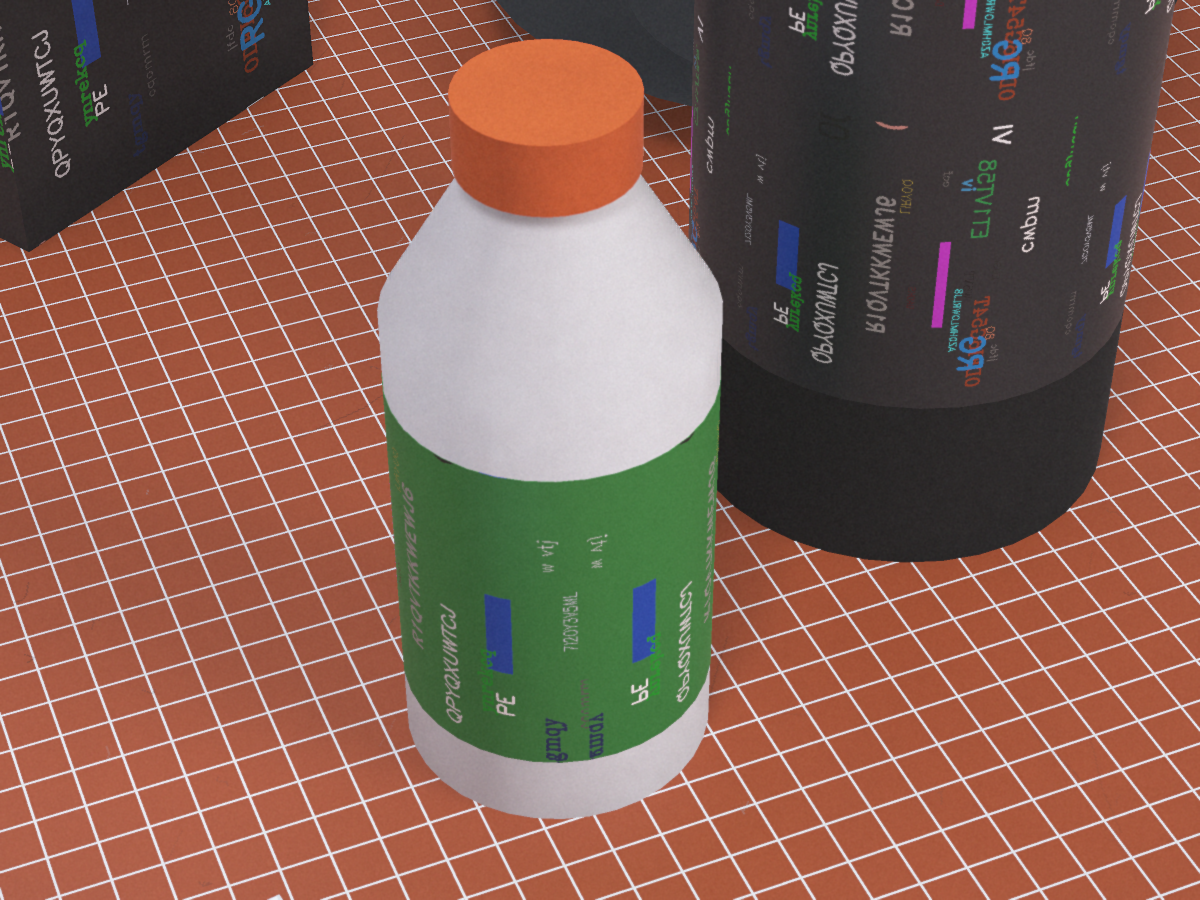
> How much distance separates the camera from the point at column 474, row 400?
approximately 397 mm
> How much distance separates the camera from the point at column 891, row 31?
approximately 430 mm
> How much distance separates the camera from the bottle located at column 552, row 447?
approximately 400 mm
> How much distance separates the camera from the point at column 219, row 332?
approximately 565 mm
> How much distance separates the camera from the point at column 912, row 101?
approximately 438 mm
> How much distance separates the camera from the point at column 47, row 123?
approximately 574 mm
> How far would I have to move to get from the point at column 912, row 101 to the point at column 474, row 400 in a straight line?
approximately 99 mm
